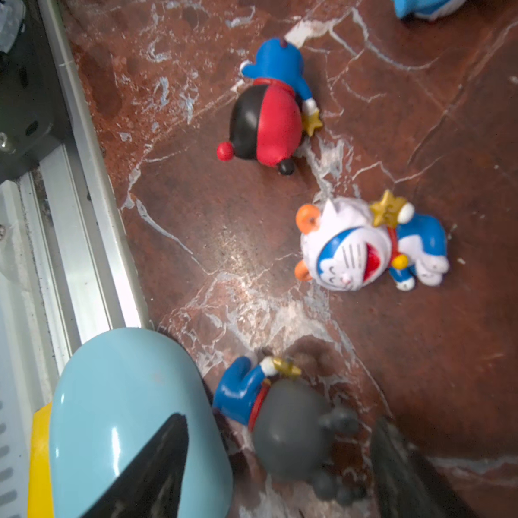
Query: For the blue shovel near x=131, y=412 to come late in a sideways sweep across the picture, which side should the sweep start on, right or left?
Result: right
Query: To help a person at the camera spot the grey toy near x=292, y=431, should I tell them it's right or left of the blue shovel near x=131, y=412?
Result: right
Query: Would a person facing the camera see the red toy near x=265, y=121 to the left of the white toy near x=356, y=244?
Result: no
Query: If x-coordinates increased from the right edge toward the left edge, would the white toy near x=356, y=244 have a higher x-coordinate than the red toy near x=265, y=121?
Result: no
